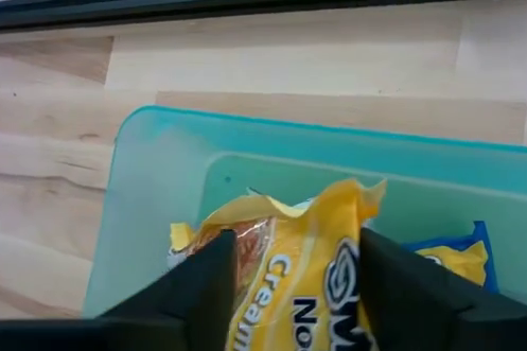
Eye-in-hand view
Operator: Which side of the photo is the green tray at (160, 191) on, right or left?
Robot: Left.
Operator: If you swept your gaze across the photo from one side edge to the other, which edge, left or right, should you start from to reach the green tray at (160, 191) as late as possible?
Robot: Right.
